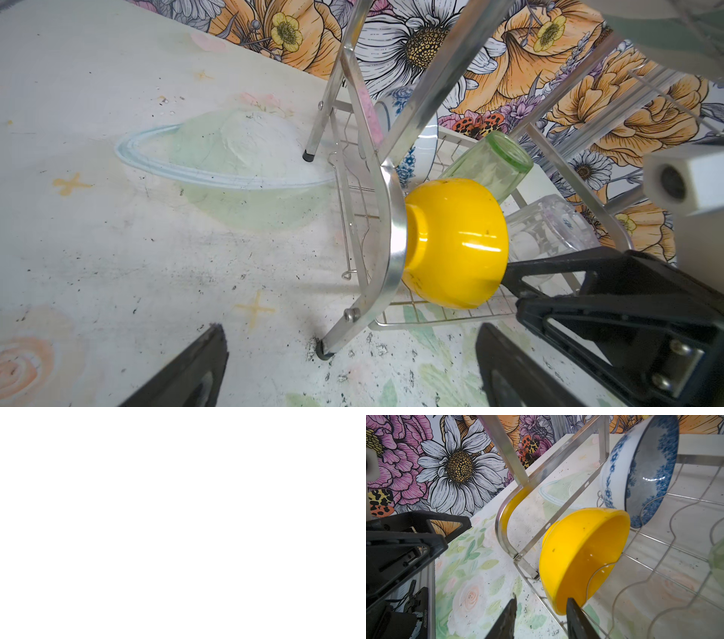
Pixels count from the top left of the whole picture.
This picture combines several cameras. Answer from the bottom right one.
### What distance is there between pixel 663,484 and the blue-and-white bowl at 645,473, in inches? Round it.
approx 1 in

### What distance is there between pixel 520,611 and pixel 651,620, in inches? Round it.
approx 8 in

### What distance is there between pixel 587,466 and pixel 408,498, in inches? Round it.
approx 23 in

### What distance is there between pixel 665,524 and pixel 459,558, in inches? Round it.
approx 19 in

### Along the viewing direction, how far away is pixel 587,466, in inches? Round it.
It's roughly 15 in from the lens.

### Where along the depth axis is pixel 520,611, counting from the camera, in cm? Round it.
About 23 cm from the camera.

